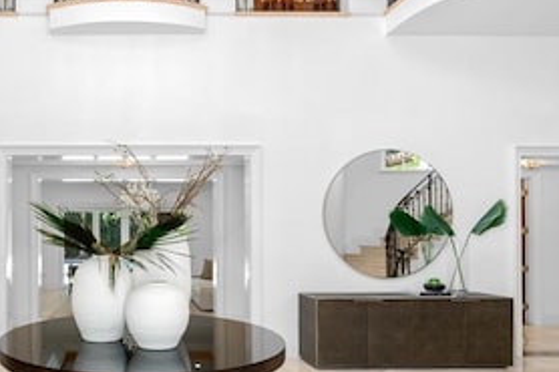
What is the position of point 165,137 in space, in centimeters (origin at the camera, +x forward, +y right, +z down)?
(637, -117, -49)

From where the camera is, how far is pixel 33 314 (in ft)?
24.2

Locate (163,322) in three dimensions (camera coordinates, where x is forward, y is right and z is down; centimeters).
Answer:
(306, -57, 68)

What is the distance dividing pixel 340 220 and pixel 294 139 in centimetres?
94

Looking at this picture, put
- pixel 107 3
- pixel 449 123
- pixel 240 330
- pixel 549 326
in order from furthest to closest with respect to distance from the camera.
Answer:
1. pixel 549 326
2. pixel 449 123
3. pixel 107 3
4. pixel 240 330

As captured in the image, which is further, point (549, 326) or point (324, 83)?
point (549, 326)

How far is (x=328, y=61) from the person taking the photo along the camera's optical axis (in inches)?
266

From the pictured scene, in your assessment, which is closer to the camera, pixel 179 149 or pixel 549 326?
pixel 179 149

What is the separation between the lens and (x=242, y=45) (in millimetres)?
6575

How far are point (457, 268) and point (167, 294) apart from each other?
14.8 feet

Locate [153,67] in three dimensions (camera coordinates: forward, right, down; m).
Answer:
(6.37, -1.29, -1.20)

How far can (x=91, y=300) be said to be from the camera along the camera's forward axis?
125 inches

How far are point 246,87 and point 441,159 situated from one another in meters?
2.12

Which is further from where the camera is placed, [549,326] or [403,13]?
[549,326]

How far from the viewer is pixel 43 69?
6.12m

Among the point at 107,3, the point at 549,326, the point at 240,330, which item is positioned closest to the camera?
the point at 240,330

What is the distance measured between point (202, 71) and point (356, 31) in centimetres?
162

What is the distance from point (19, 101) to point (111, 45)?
1093mm

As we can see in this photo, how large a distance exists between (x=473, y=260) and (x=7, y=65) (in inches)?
202

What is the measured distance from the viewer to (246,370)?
284 cm

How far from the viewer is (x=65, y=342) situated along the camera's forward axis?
3.25m

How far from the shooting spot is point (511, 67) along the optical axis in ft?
23.4

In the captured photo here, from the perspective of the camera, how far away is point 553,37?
23.7 ft
